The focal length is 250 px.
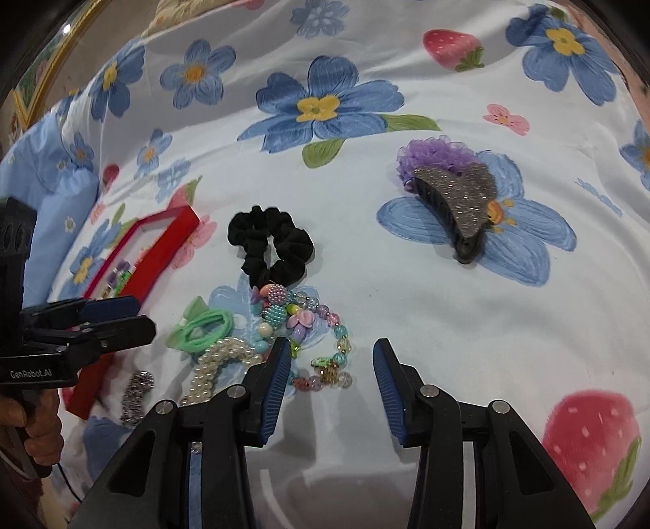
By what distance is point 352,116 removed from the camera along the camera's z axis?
0.323 metres

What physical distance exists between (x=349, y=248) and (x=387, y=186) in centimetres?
8.6

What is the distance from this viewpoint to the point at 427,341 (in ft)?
0.435

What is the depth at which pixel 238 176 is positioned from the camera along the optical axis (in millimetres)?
302

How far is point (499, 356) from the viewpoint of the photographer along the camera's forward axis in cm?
11.4

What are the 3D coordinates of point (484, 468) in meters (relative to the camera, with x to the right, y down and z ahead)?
(0.047, 0.058, 0.049)

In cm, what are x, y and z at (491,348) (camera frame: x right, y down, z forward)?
(9.2, 3.9, 11.8)

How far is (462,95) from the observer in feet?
0.949

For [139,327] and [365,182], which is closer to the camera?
[139,327]

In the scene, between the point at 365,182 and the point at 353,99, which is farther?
the point at 353,99

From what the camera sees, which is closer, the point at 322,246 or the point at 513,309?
the point at 513,309

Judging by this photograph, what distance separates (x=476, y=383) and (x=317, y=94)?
1.575 feet

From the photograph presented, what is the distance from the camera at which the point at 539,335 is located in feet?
0.358

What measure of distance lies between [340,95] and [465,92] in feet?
0.720

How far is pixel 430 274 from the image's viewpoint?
0.155 m

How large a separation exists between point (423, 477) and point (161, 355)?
0.215 meters

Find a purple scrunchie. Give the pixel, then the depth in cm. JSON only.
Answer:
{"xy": [434, 154], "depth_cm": 19.5}

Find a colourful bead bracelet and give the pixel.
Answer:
[300, 330]

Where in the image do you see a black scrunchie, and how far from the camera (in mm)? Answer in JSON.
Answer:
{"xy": [269, 248], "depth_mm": 195}

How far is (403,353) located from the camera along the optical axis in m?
0.133
